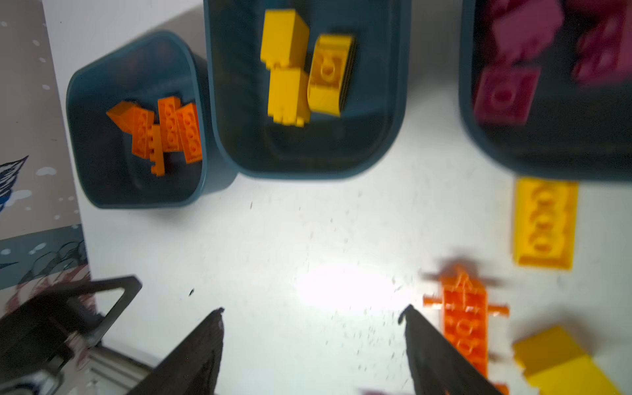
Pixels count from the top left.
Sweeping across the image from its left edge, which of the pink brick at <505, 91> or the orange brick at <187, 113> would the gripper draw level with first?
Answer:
the orange brick
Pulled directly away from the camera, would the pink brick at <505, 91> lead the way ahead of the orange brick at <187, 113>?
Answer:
no
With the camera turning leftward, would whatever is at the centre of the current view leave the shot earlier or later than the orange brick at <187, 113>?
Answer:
earlier
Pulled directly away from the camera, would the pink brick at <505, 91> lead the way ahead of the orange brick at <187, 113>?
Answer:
no
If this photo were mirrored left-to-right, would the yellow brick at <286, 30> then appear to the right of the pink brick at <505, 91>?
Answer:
yes
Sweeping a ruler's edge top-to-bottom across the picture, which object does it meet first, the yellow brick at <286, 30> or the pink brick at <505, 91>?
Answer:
the yellow brick
